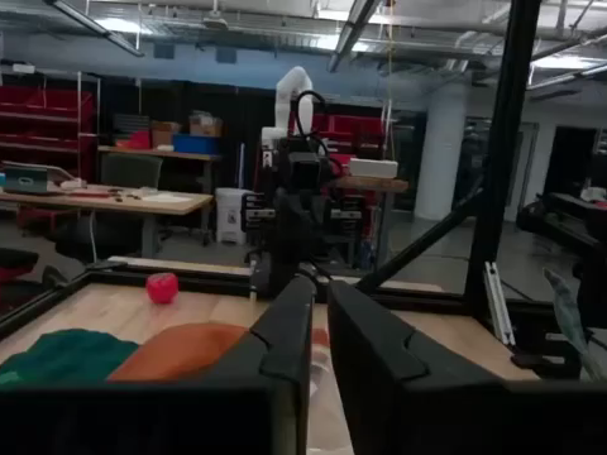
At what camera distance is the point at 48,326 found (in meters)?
0.56

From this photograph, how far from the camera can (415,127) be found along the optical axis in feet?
16.88

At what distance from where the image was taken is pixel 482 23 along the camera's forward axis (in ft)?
12.50

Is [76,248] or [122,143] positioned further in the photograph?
[122,143]

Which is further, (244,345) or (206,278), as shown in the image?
(206,278)

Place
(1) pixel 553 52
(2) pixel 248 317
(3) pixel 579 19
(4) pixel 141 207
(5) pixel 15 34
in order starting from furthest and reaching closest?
(5) pixel 15 34 > (1) pixel 553 52 > (3) pixel 579 19 > (4) pixel 141 207 > (2) pixel 248 317

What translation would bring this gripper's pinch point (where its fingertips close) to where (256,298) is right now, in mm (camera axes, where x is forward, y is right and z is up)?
(644, -93, -112)

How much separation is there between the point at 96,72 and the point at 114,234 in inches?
123.28

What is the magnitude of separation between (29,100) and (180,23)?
5.956 feet

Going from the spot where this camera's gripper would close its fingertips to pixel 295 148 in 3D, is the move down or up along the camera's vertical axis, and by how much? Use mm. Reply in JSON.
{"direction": "up", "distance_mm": 143}

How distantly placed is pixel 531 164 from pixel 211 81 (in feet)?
13.02

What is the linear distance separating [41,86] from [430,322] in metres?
5.09

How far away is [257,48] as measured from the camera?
4.85 meters

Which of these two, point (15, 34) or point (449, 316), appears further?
point (15, 34)

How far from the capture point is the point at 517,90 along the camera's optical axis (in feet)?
2.33

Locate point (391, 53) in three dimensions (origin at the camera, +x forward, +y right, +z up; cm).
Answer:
(450.8, 94.8, 188.9)

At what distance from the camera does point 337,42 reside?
4689 millimetres

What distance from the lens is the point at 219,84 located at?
4.79 meters

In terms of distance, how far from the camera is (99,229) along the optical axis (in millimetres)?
2588

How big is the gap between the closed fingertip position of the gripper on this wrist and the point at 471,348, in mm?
623

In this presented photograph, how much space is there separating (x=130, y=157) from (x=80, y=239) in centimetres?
70.2

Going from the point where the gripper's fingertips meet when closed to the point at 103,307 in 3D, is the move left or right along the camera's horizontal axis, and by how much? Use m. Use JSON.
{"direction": "left", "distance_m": 0.331}

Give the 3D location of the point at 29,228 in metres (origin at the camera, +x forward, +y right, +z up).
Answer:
(3.376, -2.356, -0.006)

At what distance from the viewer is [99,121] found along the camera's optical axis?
445.1cm

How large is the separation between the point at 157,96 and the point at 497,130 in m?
4.61

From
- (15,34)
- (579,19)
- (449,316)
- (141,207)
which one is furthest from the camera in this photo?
(15,34)

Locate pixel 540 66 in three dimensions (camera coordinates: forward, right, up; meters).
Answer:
(4.733, 2.661, 1.814)
